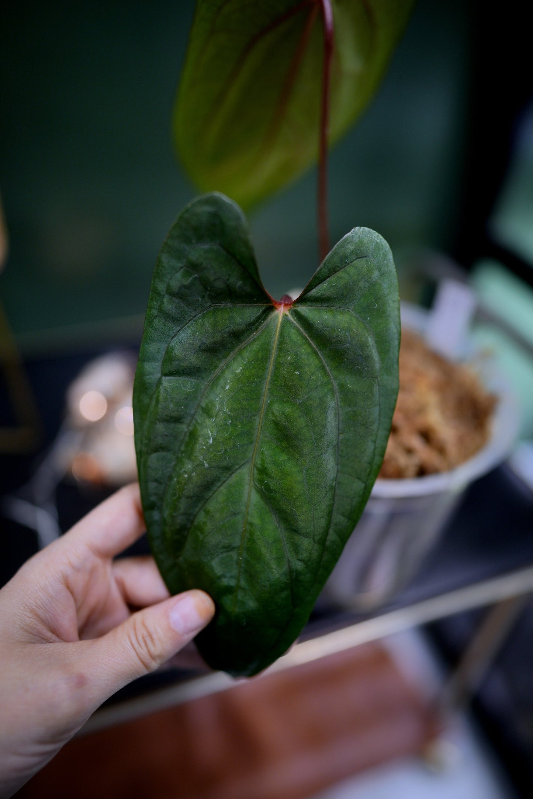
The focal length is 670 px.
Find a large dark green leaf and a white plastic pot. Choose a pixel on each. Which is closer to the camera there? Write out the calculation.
Large dark green leaf: pixel (261, 422), depth ≈ 23.2 cm
White plastic pot: pixel (415, 506), depth ≈ 31.6 cm
Comparison: 23.2 < 31.6
Closer: large dark green leaf
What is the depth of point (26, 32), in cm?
45.4
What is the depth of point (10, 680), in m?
0.219
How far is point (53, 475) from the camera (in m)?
0.449
